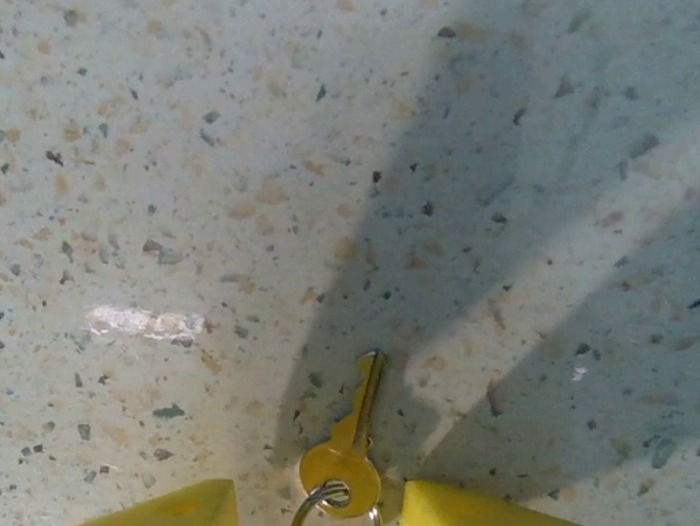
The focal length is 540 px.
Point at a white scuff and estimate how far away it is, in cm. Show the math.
Pixel: (144, 324)
Edges: (86, 318), (207, 329)
Span in the image = √((207 - 86)² + (329 - 318)²) = 121 px
Physical span ≈ 2.1 cm
Depth = focal length × physical span / span in the image = 540 × 2.1 / 121 = 9.4 cm
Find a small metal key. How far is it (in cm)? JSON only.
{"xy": [350, 433], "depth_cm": 8.8}
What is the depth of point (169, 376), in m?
0.092
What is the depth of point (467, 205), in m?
0.075
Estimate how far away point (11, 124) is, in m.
0.082
